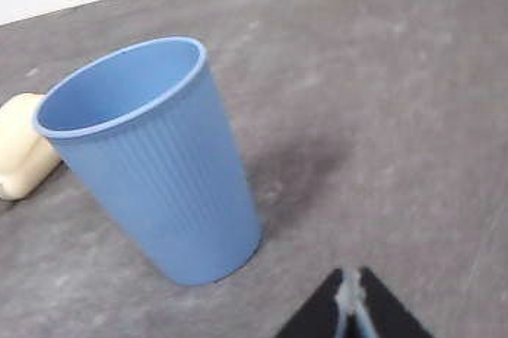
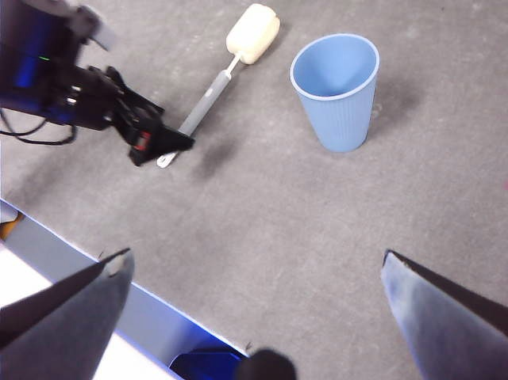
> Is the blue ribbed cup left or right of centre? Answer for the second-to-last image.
left
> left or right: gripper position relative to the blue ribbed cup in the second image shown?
left
